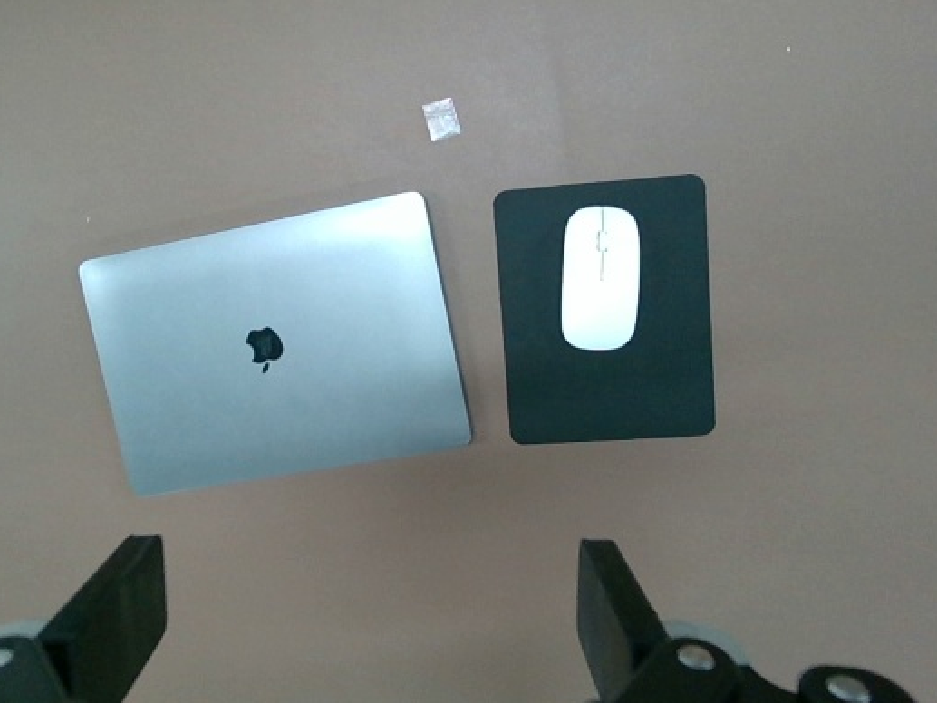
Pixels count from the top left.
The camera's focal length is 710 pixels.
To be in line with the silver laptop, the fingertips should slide 106 mm to the left.
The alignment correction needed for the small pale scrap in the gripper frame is 29 mm to the right and 163 mm up.
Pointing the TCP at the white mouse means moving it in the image up.
